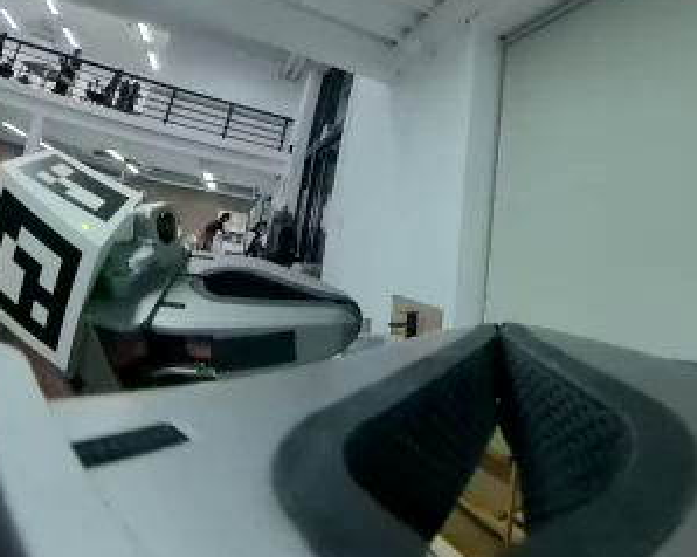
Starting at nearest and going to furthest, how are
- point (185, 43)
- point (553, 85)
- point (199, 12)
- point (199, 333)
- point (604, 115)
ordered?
point (199, 333) → point (604, 115) → point (553, 85) → point (199, 12) → point (185, 43)

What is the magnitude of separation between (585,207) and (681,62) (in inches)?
27.52

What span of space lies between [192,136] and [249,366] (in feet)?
25.68

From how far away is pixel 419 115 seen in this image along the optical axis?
2.17 meters

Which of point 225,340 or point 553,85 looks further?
point 553,85

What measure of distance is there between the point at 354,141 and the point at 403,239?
1575 mm

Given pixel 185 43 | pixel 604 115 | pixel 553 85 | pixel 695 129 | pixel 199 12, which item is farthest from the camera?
pixel 185 43

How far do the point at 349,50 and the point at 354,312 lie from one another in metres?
2.93

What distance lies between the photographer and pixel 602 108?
104.6 centimetres

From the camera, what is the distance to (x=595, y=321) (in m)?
1.17

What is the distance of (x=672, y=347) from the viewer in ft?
2.87

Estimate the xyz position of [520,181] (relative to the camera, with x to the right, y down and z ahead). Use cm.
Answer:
(80.6, -43.9, 152.4)

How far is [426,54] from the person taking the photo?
2155mm

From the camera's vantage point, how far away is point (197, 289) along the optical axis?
0.21 m

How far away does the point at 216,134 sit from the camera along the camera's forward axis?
6.94 metres

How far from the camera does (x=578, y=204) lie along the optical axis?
120.7cm

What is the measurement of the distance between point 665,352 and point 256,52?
7.62 metres

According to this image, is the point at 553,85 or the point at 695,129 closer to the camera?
the point at 695,129

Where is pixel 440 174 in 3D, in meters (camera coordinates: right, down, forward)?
(0.495, -0.569, 1.900)

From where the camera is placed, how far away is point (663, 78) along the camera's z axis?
77.0 cm

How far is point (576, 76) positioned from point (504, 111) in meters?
0.51

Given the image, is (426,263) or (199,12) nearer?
(426,263)

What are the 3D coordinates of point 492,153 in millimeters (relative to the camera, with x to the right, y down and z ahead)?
(740, -647, 1702)
